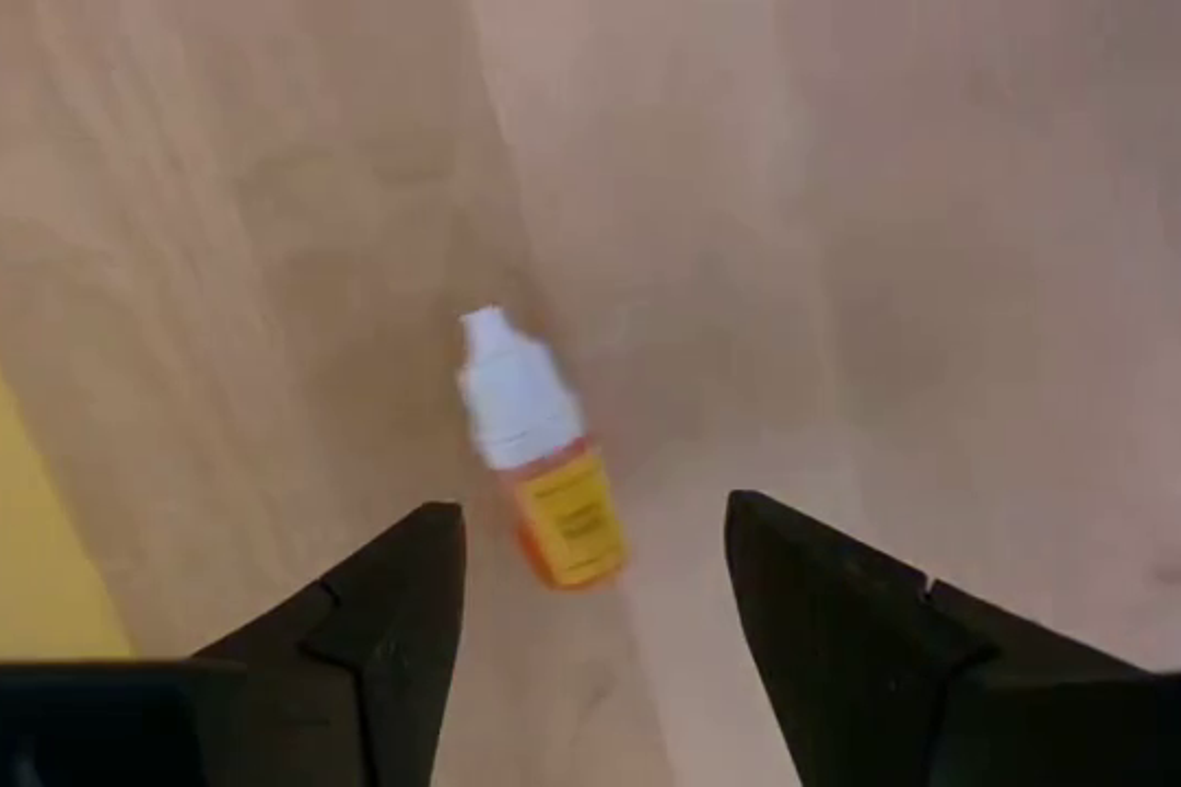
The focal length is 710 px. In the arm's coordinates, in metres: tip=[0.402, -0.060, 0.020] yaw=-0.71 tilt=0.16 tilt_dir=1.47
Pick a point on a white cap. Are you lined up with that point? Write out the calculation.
White cap: pixel (519, 401)
Going straight down, the gripper lands at: (599, 507)
Offset right in the image ≈ -0.013 m
Offset up in the image ≈ 0.017 m
Image right, in the arm's axes = (cos(yaw), sin(yaw)) = (cos(-0.71), sin(-0.71)) = (0.758, -0.652)
Image up, in the arm's axes = (-sin(yaw), cos(yaw)) = (0.652, 0.758)
Move = offset right × image right + offset up × image up = -0.013 × (0.758, -0.652) + 0.017 × (0.652, 0.758) = (0.001, 0.021) m
New position = tip + move = (0.402, -0.060) + (0.001, 0.021) = (0.403, -0.039) m
Length of the move = √(0.001² + 0.021²) = 0.021 m
Lined up (within 0.02 m)? 0.021 ≥ 0.02, so no
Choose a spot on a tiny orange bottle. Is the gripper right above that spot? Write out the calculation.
Tiny orange bottle: pixel (534, 444)
Going straight down, the gripper lands at: (599, 507)
Offset right in the image ≈ -0.010 m
Offset up in the image ≈ 0.010 m
Image right, in the arm's axes = (cos(yaw), sin(yaw)) = (cos(-0.71), sin(-0.71)) = (0.758, -0.652)
Image up, in the arm's axes = (-sin(yaw), cos(yaw)) = (0.652, 0.758)
Move = offset right × image right + offset up × image up = -0.010 × (0.758, -0.652) + 0.010 × (0.652, 0.758) = (-0.001, 0.014) m
New position = tip + move = (0.402, -0.060) + (-0.001, 0.014) = (0.401, -0.046) m
Length of the move = √((-0.001)² + 0.014²) = 0.014 m
Lined up (within 0.02 m)? 0.014 < 0.02, so yes
